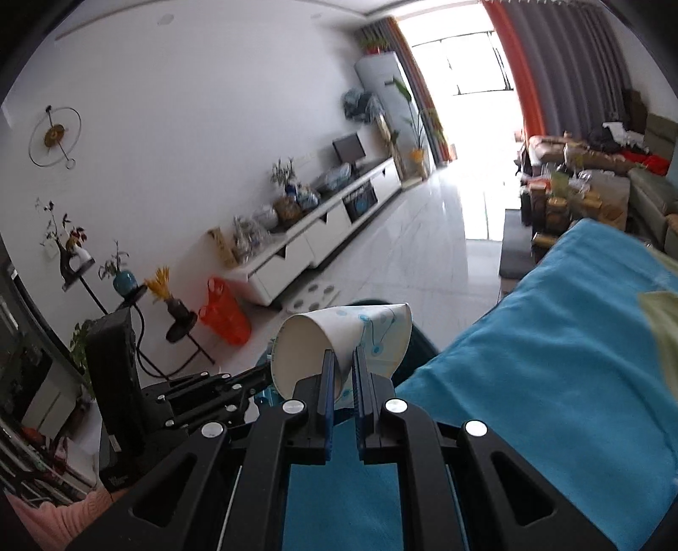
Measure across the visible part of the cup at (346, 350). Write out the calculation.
Physical size ~ 8.3 cm
Endpoints: (272, 354), (407, 347)
Size in the image = sqrt((407 - 272)**2 + (354 - 347)**2) = 135 px
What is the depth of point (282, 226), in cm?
173.2
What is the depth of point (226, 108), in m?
1.446
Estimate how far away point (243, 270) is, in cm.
150.3
